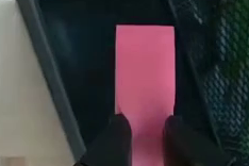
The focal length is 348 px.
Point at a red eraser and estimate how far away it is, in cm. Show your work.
Position in the image: (145, 95)
Edges: (115, 101), (174, 101)
Size in pixels = 174 − 115 = 59 px
Real size ≈ 1.7 cm
Distance = focal length × real size / size in pixels = 348 × 1.7 / 59 = 10.0 cm
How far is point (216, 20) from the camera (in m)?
0.122
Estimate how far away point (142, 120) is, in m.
0.099
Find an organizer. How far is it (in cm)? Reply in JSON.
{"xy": [61, 84], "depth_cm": 13.5}
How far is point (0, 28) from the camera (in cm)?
15.4
